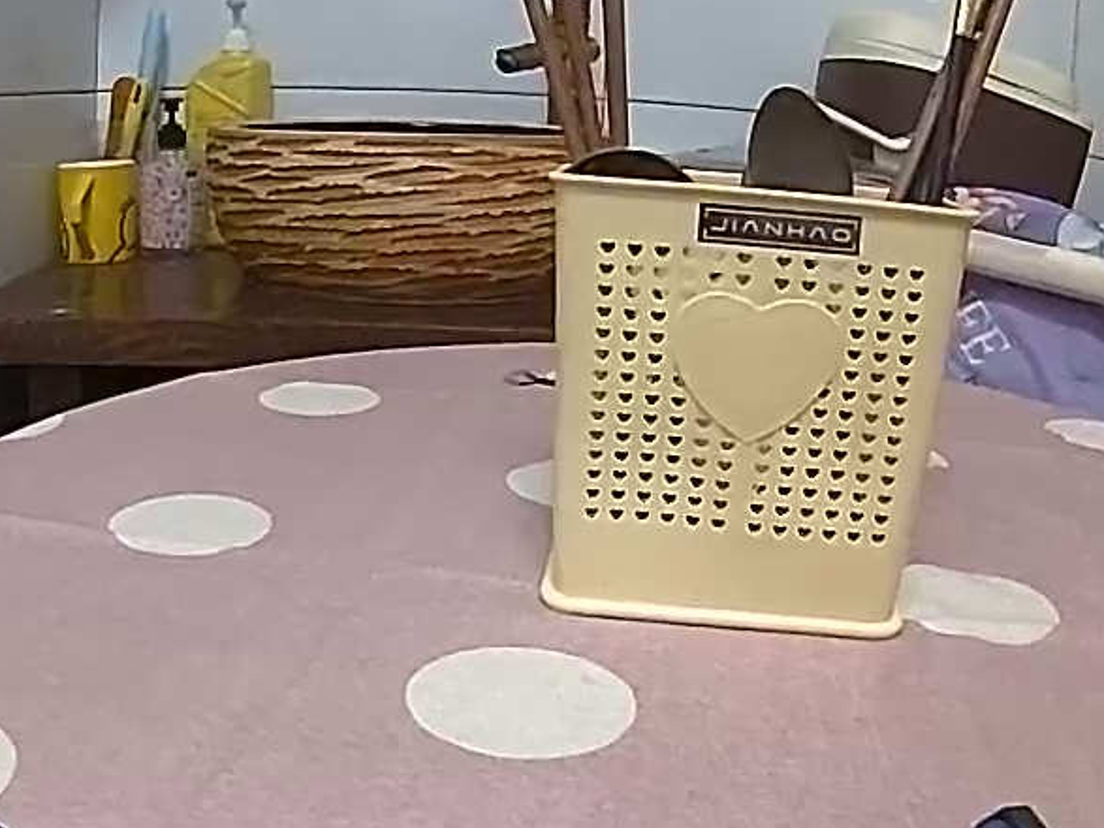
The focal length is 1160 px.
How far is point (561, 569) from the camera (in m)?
0.416
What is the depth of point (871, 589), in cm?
39.8
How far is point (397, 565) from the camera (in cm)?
44.9
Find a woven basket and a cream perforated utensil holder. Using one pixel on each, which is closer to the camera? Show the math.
Woven basket: pixel (390, 207), depth ≈ 88.8 cm
Cream perforated utensil holder: pixel (745, 345), depth ≈ 37.2 cm
Comparison: 37.2 < 88.8
Closer to the camera: cream perforated utensil holder
